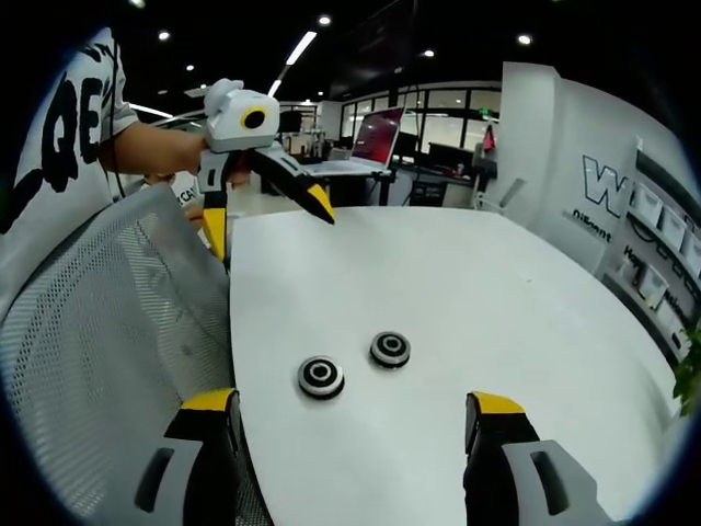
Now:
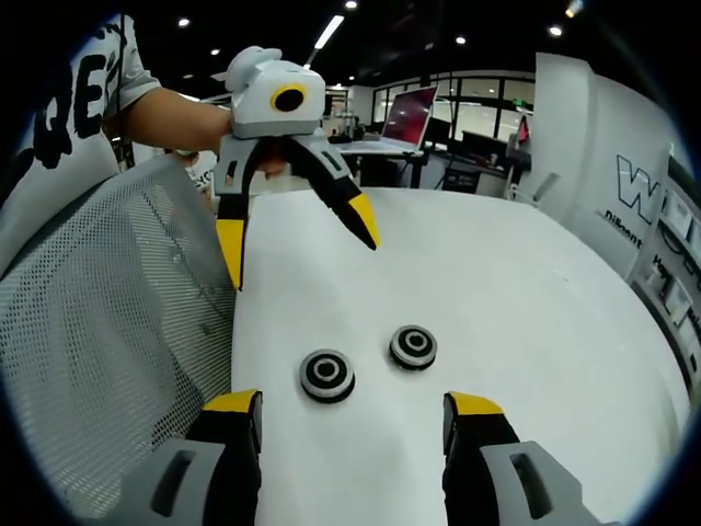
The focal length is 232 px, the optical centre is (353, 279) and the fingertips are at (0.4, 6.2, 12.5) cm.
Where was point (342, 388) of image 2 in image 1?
[334, 386]
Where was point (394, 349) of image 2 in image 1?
[374, 351]
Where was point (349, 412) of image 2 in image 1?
[341, 406]
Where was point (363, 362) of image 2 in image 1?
[348, 364]
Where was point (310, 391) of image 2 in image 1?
[307, 390]
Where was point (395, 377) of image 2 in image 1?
[377, 375]
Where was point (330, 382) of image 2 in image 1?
[324, 381]
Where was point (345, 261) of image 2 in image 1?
[320, 274]
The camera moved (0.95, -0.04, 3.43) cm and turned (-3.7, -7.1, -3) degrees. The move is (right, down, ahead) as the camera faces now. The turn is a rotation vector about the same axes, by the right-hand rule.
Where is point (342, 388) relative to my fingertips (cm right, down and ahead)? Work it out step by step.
Same point in image 1: (334, 386)
Lens distortion: small
Corrected for the turn = (334, 386) rotated by (3.7, 7.1, 3) degrees = (358, 368)
Disparity in y = 368 - 388 = -20 px
Pixels from centre = 368 - 279 = 89 px
Depth = (focal length * move down - pixels from centre * move ahead) / disparity = (232 * (-0.04) - 89 * 3.43) / (-20) = (-9.28 - 305.27) / (-20) = -314.55 / (-20) = 15.7 cm
Right of the camera ~ -0.8 cm
Down from the camera ~ 8.0 cm
Offset = (right, down, depth) - fingertips = (-0.8, 8.0, 15.7) - (0.4, 6.2, 12.5) = (-1.2, 1.8, 3.2) cm
If I closed now, would that point be between the fingertips? no
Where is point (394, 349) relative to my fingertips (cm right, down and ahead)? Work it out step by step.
Same point in image 1: (374, 351)
Lens distortion: too large to triangulate
Estimated depth ~ 18.9 cm
Right of the camera ~ 3.5 cm
Down from the camera ~ 5.9 cm
Offset = (right, down, depth) - fingertips = (3.5, 5.9, 18.9) - (0.4, 6.2, 12.5) = (3.1, -0.3, 6.4) cm
If I closed now, would that point be between the fingertips? no
